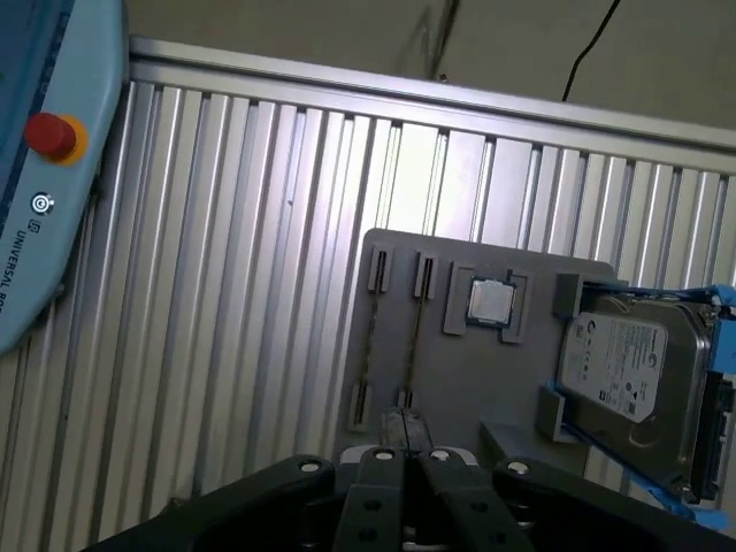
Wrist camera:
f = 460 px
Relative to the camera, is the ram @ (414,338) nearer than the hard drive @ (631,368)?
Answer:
no
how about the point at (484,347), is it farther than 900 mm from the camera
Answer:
no
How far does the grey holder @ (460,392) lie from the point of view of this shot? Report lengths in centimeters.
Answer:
37.0 cm
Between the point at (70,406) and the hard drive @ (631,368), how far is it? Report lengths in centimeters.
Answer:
42.4 cm
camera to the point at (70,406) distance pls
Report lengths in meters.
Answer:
0.375 m
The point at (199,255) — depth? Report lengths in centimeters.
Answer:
37.4 cm
